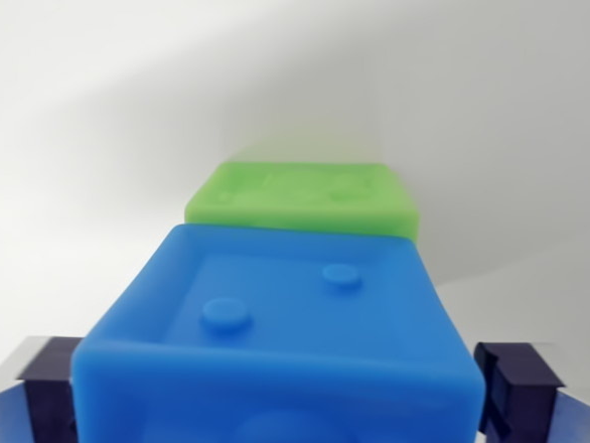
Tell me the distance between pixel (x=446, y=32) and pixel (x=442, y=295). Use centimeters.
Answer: About 8.6 cm.
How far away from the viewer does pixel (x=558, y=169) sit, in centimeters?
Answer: About 16.2 cm.
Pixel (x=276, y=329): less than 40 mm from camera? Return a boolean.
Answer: False
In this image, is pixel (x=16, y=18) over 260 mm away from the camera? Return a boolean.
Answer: False
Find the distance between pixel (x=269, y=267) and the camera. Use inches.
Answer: About 3.7 in.
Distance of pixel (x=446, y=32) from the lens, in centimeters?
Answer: About 15.1 cm.
